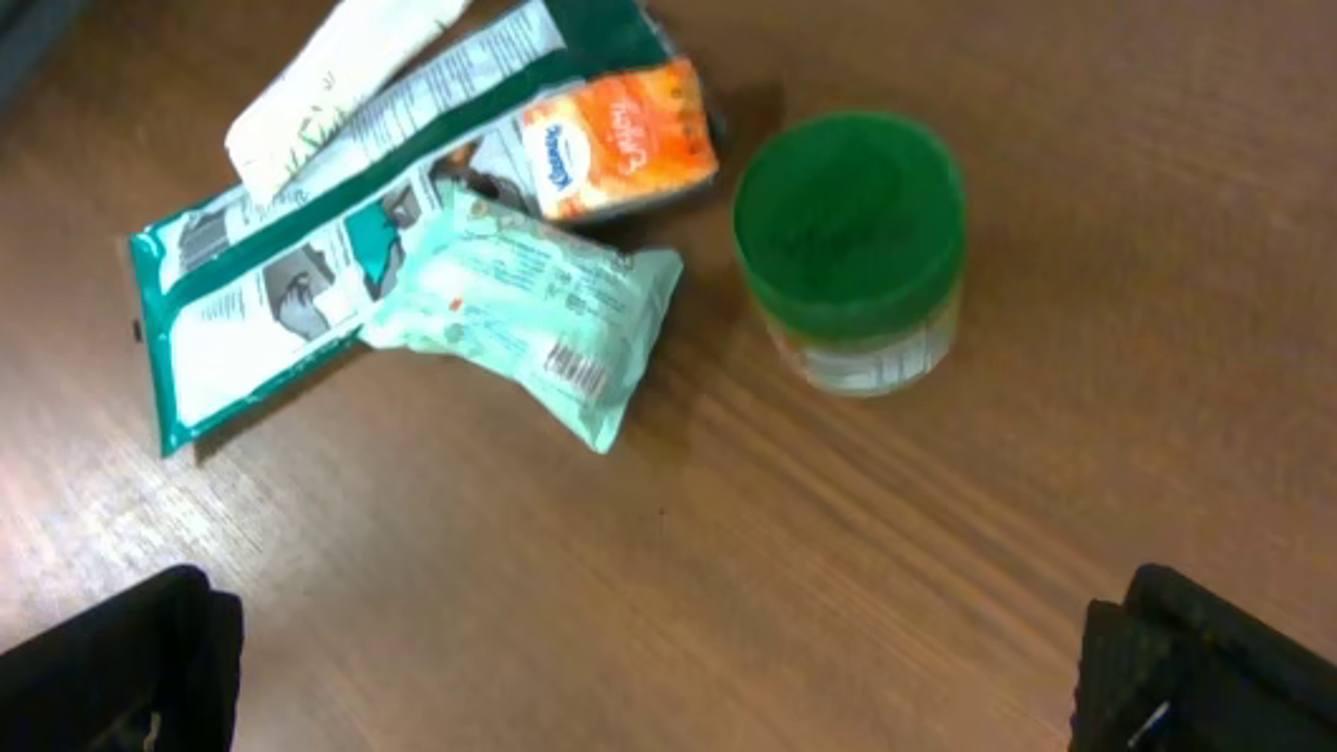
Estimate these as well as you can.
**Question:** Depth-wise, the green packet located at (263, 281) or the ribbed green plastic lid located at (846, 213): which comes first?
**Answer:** the ribbed green plastic lid

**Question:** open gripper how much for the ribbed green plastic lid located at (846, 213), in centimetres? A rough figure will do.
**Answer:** about 6 cm

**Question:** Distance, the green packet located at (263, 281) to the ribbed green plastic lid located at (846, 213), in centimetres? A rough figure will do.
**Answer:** about 29 cm

